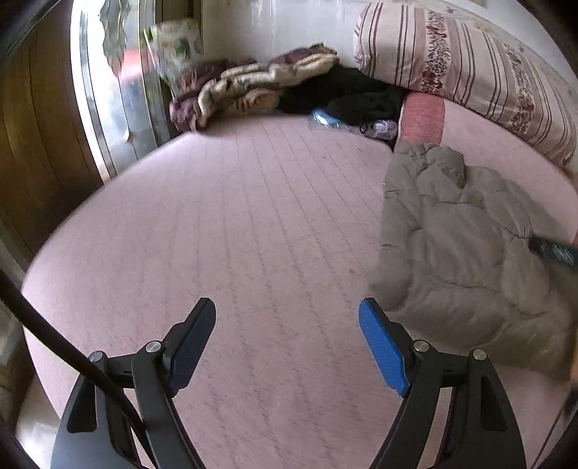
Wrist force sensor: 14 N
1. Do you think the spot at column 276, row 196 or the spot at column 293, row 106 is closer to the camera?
The spot at column 276, row 196.
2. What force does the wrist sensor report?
14 N
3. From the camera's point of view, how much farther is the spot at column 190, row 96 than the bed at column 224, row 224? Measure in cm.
27.6 centimeters.
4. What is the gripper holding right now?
The gripper isn't holding anything.
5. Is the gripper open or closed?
Open
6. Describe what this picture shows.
A gripper with black fingers is over a pink bed that has a grey garment, a striped pillow and some bundled fabric on it.
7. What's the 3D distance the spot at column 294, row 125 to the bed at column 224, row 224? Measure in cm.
38.5 centimeters.
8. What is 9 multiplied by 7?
It's 63
